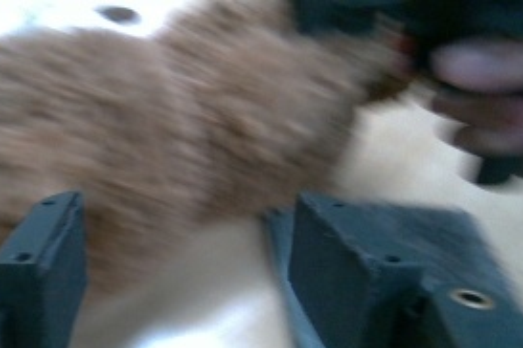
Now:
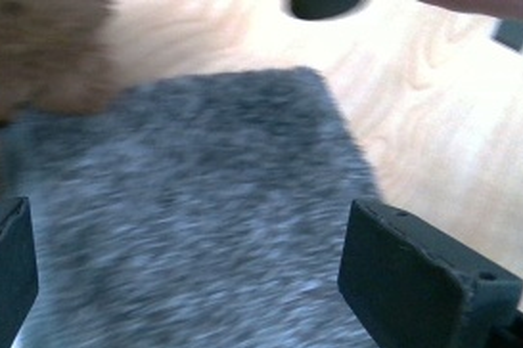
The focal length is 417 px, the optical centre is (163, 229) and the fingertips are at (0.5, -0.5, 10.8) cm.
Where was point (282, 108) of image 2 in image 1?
[446, 231]
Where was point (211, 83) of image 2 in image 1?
[400, 209]
